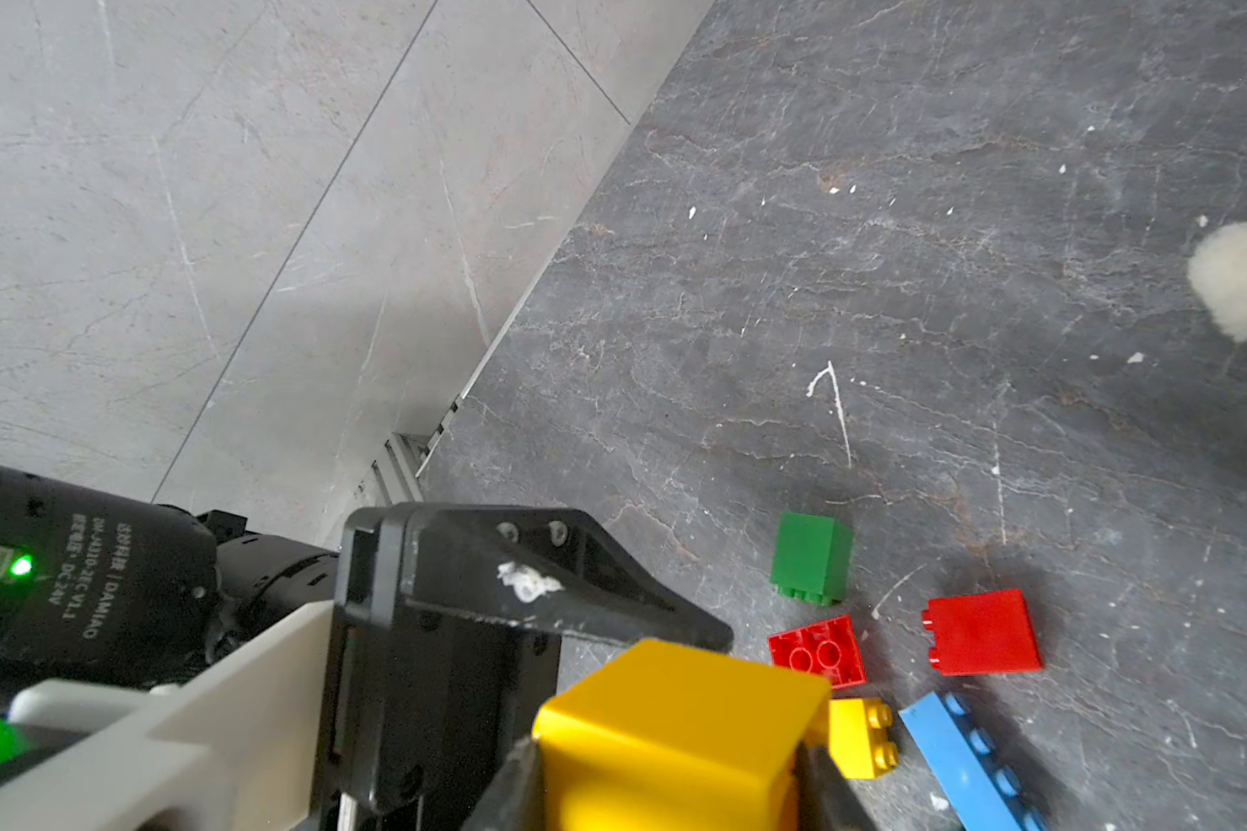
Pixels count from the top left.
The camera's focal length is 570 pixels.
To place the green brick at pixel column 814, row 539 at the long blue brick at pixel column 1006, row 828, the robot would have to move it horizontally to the right in the image.
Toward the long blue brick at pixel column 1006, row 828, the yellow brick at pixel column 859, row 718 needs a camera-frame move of 4.5 centimeters right, 2.2 centimeters down and 4.2 centimeters back.
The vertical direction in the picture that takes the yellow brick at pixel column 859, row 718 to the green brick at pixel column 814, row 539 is up.
